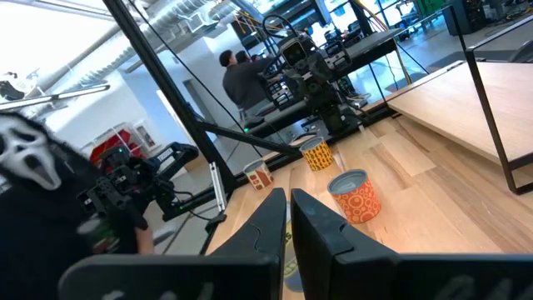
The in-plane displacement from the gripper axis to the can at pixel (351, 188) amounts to 4.7 inches right and 5.5 inches down.
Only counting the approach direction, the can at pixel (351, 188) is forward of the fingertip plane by 10.4 inches.
